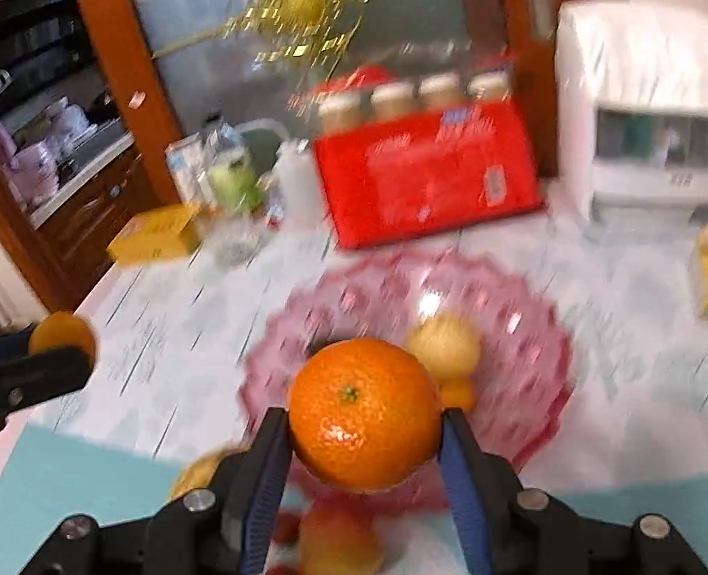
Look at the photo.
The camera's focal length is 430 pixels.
<question>From the camera's viewpoint, is point (701, 244) closer in than point (452, 195)? (yes/no)</question>
<answer>yes</answer>
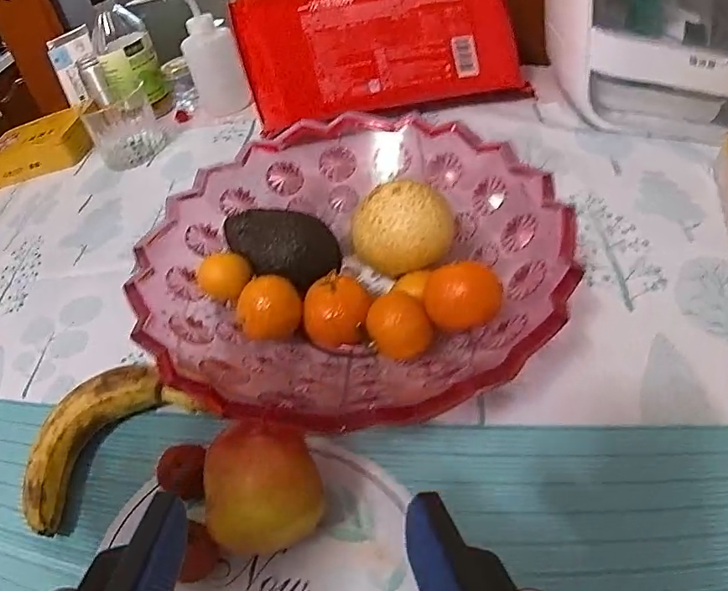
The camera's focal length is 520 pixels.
<question>From the camera's viewpoint, is point (470, 286) closer in than point (212, 233)? (yes/no)</question>
<answer>yes</answer>
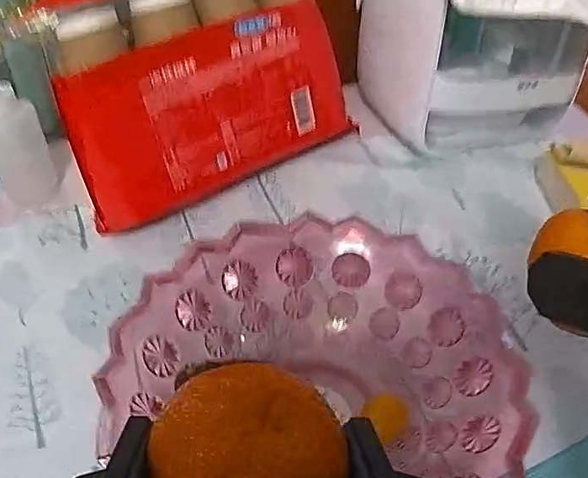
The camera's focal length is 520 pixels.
<question>From the camera's viewpoint, is point (58, 21) closer in than point (103, 210)? (yes/no)</question>
<answer>yes</answer>
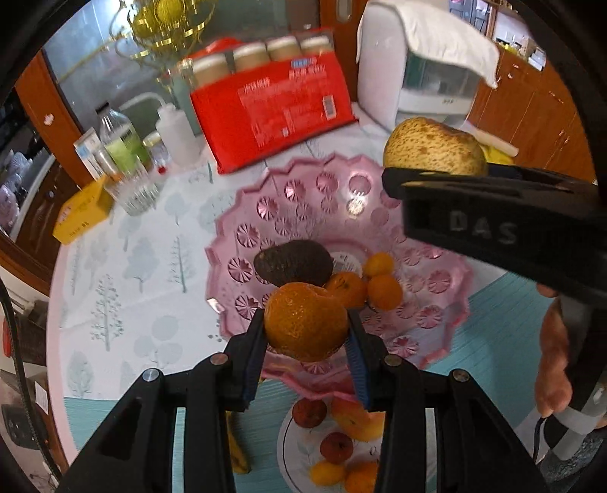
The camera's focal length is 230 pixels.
<question>From the camera's viewpoint, is point (294, 394) closer in than point (143, 127)? (yes/no)</question>
<answer>yes</answer>
